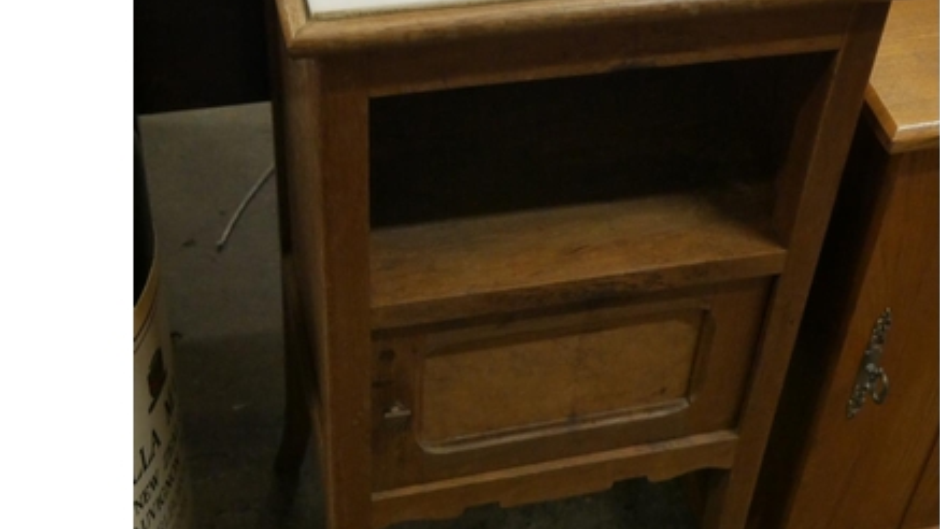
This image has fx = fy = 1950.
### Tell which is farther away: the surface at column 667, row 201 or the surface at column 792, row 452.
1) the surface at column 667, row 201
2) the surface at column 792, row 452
2

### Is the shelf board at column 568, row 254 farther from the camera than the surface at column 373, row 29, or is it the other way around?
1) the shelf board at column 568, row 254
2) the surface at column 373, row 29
1

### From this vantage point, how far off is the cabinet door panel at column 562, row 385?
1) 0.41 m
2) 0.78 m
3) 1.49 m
3

